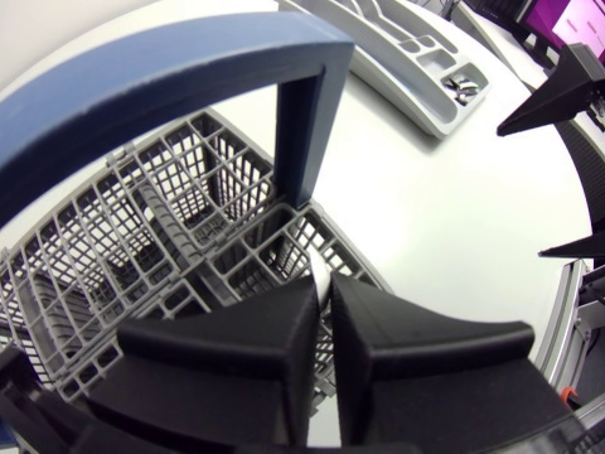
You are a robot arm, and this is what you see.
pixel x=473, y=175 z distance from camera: 13.3 inches
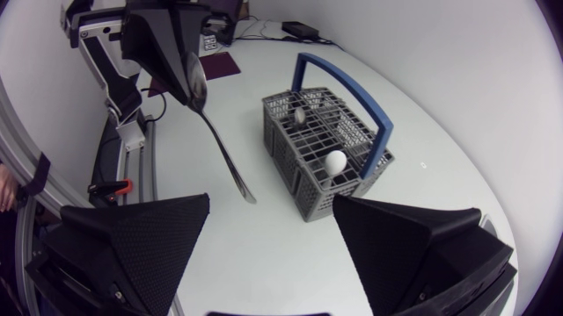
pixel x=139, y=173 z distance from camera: 13.4 inches
